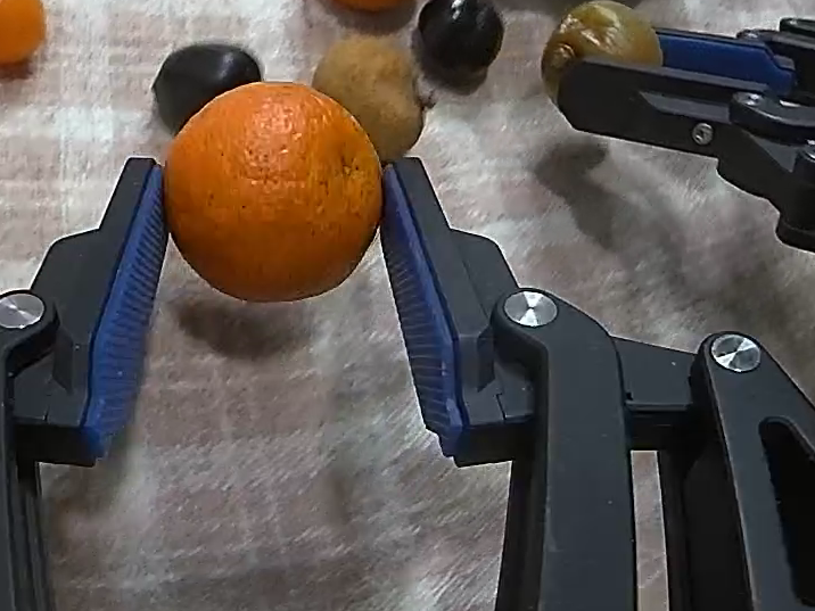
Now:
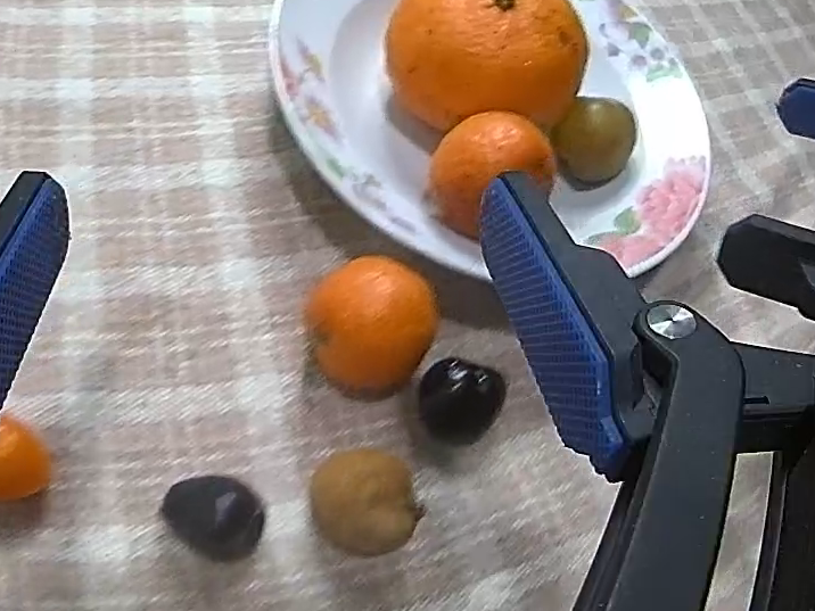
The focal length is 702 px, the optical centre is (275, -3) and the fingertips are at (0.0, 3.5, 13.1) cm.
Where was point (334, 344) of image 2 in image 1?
out of view
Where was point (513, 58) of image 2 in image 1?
out of view
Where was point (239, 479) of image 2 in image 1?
[238, 49]
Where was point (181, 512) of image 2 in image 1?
[178, 74]
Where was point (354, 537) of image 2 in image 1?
[363, 112]
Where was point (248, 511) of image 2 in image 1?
[247, 70]
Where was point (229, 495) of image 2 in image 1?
[229, 55]
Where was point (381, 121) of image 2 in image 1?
out of view
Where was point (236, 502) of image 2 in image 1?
[235, 61]
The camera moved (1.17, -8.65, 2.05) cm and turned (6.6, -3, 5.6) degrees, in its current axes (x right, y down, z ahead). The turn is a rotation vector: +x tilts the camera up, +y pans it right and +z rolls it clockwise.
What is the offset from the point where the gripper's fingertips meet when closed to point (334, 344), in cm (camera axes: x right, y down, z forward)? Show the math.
Same point in image 1: out of view, so can't triangulate
Depth by eye ≈ 16.6 cm
Right of the camera ≈ 1.5 cm
Down from the camera ≈ 9.0 cm
From the fingertips = (right, down, depth) - fingertips = (1.5, 9.0, 16.6) - (0.0, 3.5, 13.1) = (1.5, 5.5, 3.5) cm
If I closed now, would that point be between the fingertips? no
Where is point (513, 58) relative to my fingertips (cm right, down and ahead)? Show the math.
Same point in image 1: out of view, so can't triangulate
Depth by eye ≈ 21.3 cm
Right of the camera ≈ 7.6 cm
Down from the camera ≈ 1.9 cm
From the fingertips = (right, down, depth) - fingertips = (7.6, 1.9, 21.3) - (0.0, 3.5, 13.1) = (7.6, -1.6, 8.2) cm
If I closed now, would that point be between the fingertips? no
